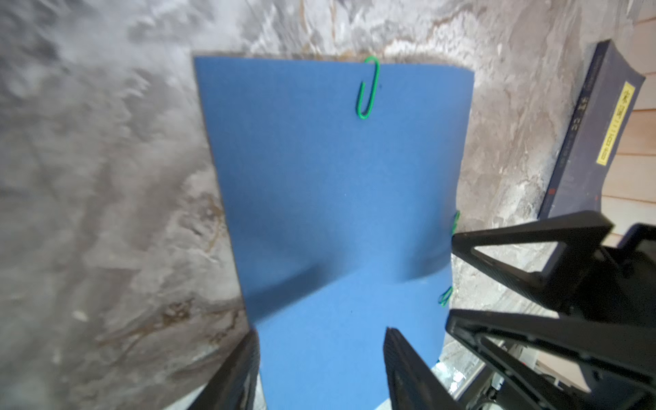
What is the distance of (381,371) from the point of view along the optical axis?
152 millimetres

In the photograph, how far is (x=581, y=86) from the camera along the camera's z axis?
0.243m

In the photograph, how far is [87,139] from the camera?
2.15 inches

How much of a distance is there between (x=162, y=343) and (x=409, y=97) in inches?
5.24

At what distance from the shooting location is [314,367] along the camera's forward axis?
0.116 metres

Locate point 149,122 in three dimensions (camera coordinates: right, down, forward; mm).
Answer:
(-45, -21, 60)

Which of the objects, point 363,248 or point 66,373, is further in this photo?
point 363,248

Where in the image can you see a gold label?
[616,124]

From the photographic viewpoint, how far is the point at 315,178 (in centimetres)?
9.0

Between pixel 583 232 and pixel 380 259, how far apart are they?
0.117 meters

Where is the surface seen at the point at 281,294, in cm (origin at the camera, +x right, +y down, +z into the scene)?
(-1.7, 3.3, 9.5)

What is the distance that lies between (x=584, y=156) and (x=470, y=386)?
30.2 centimetres

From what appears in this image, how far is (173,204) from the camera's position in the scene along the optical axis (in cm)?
6.7

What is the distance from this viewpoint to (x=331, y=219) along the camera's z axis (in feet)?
0.327

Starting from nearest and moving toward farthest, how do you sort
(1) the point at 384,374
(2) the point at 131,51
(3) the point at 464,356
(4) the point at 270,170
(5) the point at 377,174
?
(2) the point at 131,51 < (4) the point at 270,170 < (5) the point at 377,174 < (1) the point at 384,374 < (3) the point at 464,356

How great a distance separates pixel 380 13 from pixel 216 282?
0.369 feet

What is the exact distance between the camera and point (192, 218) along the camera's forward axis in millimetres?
71

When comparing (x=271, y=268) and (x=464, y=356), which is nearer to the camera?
(x=271, y=268)
